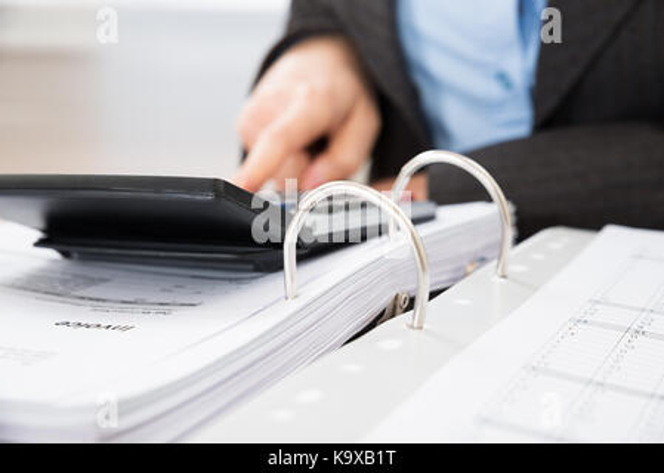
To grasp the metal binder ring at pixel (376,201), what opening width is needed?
5.5 cm

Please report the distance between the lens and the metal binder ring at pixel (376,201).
41.9 cm

